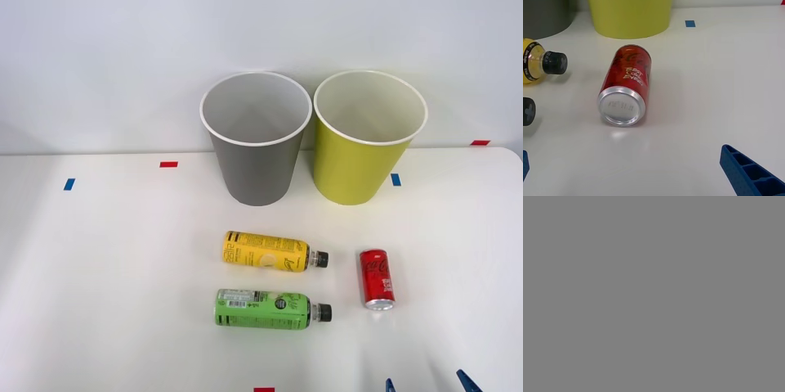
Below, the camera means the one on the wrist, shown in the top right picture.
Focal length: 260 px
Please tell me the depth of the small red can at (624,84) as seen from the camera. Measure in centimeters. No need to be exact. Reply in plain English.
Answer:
Relative to the camera, the small red can at (624,84) sits at a depth of 27 cm.
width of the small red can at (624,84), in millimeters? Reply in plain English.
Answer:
The real-world width of the small red can at (624,84) is close to 50 mm.
